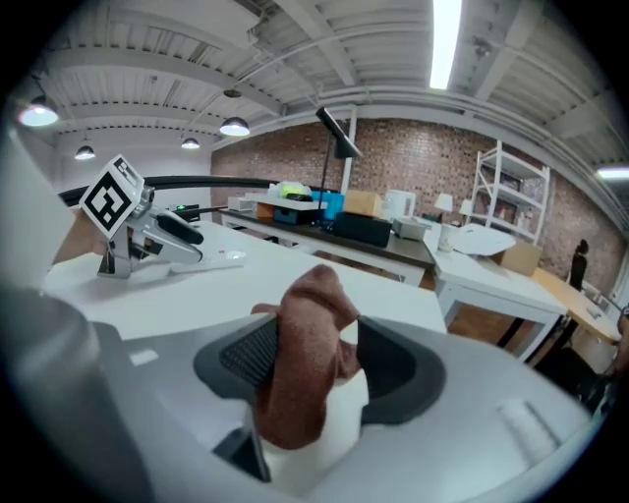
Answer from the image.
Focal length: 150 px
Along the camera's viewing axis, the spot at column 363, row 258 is 0.5 metres out.
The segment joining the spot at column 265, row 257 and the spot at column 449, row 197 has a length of 2.0 metres.
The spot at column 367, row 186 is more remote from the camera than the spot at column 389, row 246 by 2.0 metres.
